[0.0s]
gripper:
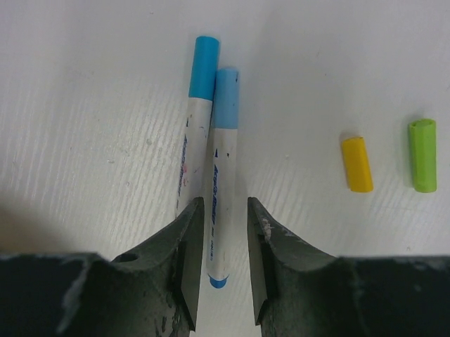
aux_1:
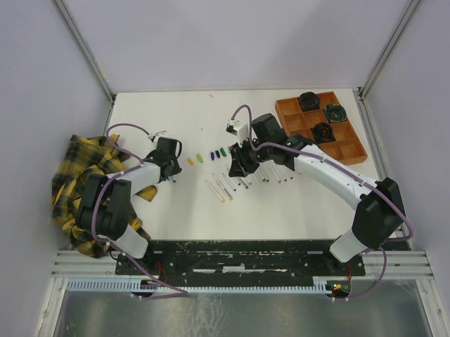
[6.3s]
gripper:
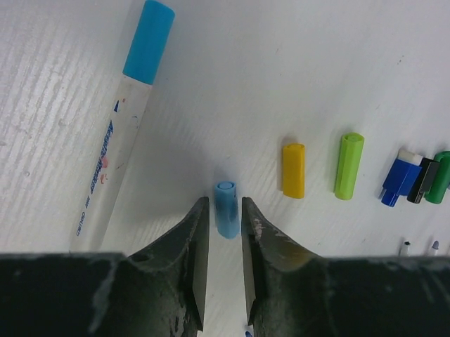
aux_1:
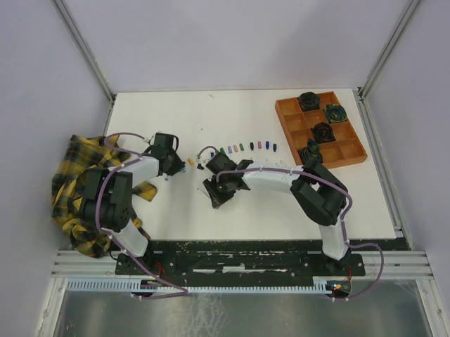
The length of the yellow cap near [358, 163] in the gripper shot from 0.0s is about 32 mm.
